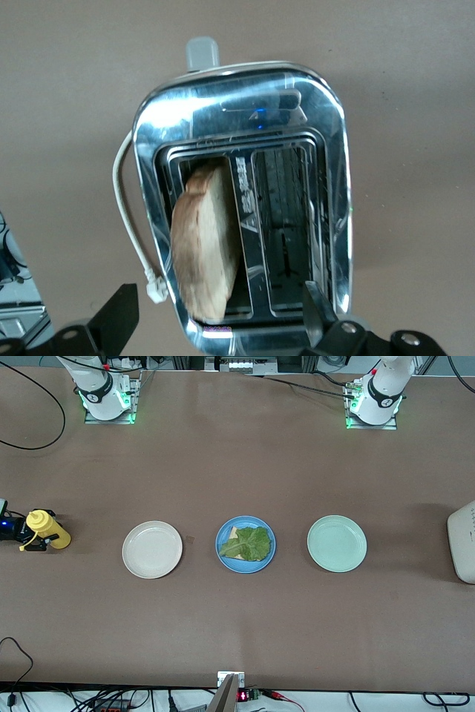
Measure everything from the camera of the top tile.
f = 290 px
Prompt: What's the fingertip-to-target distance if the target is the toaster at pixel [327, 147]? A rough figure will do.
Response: 11 centimeters

